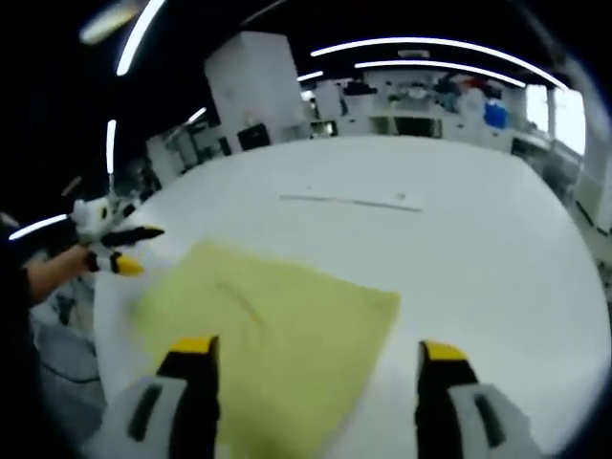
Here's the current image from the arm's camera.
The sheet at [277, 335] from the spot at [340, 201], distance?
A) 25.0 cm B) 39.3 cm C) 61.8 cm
A
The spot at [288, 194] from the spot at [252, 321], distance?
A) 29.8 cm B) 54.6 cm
A
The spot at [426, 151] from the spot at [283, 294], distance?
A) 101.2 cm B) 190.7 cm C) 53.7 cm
C
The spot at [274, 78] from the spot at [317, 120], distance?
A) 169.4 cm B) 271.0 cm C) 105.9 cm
C
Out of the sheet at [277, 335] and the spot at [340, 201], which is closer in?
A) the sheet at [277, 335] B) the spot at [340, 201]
A
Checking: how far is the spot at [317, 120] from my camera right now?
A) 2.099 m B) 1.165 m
A
